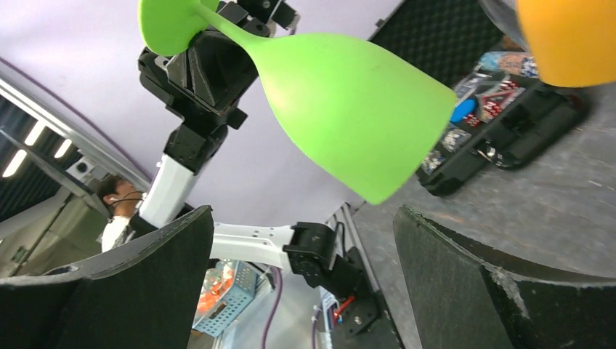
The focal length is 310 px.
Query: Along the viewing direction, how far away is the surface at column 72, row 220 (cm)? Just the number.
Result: 404.1
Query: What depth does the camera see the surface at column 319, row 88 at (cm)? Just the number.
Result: 16.4
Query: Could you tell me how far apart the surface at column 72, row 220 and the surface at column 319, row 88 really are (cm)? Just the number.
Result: 497.1
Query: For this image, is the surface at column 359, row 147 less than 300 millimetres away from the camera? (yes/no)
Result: Yes
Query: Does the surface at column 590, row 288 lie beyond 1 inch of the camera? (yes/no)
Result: Yes
